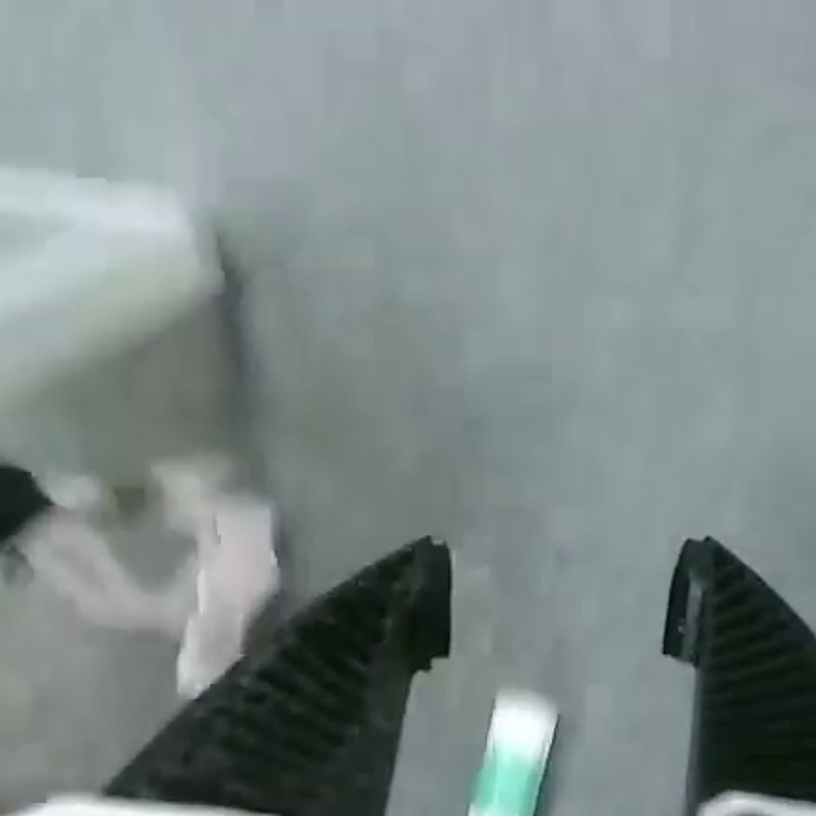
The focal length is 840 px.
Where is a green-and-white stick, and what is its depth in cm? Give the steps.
Pixel: (508, 783)
Opposite edges: (472, 787), (537, 803)
Size in the image = sqrt((537 - 472)^2 + (803 - 787)^2) = 67 px
Real size ≈ 2.1 cm
Distance from the camera = focal length * real size / size in the image = 840 * 2.1 / 67 = 26.3 cm
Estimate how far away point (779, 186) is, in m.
0.275
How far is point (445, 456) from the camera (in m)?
0.269
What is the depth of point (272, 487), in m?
0.267
